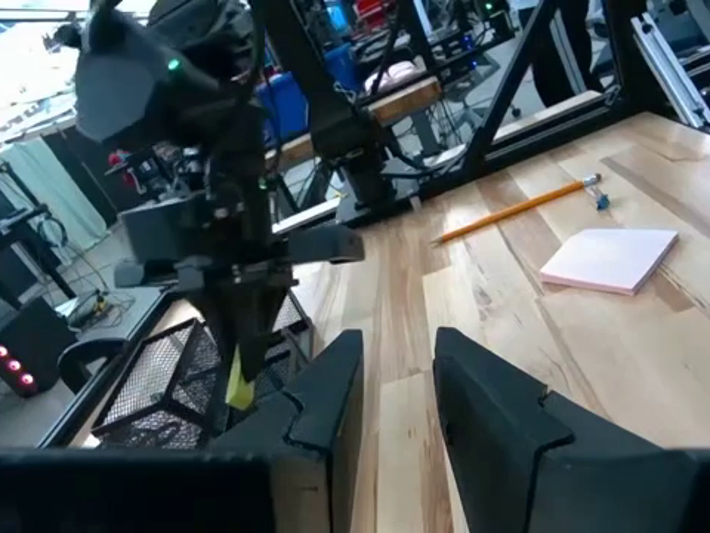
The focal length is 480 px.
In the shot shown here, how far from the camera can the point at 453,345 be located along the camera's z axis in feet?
0.31

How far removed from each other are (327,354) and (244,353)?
236mm

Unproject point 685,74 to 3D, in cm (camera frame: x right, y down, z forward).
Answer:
(36.2, -21.0, 51.5)

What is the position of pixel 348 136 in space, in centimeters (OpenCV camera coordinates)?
(-0.9, -17.0, 63.2)

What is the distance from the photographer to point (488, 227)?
519 millimetres

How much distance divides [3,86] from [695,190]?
5424 millimetres

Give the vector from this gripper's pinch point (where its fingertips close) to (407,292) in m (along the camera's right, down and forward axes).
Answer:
(0.040, 0.006, 0.369)

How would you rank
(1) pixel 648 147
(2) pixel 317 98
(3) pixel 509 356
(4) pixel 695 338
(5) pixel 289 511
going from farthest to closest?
1. (2) pixel 317 98
2. (1) pixel 648 147
3. (3) pixel 509 356
4. (4) pixel 695 338
5. (5) pixel 289 511

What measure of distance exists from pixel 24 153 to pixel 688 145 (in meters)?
5.38

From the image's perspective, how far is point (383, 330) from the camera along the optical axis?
0.44 metres

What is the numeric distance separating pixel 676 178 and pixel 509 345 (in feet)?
0.81

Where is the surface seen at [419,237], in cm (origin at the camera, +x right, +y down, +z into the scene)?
(7.7, -3.4, 57.5)

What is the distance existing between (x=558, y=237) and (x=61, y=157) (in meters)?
5.48

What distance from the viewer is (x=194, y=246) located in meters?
0.30

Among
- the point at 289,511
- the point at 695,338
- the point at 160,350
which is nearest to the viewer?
the point at 289,511

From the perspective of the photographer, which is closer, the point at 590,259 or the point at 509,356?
the point at 509,356

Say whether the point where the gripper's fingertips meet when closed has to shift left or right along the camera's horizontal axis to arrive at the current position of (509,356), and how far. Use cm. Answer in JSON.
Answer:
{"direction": "right", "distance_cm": 9.9}

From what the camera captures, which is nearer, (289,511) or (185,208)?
(289,511)

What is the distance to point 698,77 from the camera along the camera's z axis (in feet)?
1.91

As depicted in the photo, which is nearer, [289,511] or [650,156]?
[289,511]

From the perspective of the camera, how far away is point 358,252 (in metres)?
0.33

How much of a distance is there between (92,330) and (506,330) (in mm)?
3813

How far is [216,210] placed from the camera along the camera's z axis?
0.966 feet

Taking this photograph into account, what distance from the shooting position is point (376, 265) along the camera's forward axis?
0.56m

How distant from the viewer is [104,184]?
16.723 ft

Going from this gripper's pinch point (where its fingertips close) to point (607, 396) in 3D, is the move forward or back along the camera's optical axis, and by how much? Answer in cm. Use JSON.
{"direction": "forward", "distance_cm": 17.0}

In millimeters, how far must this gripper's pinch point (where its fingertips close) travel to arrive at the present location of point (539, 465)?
53
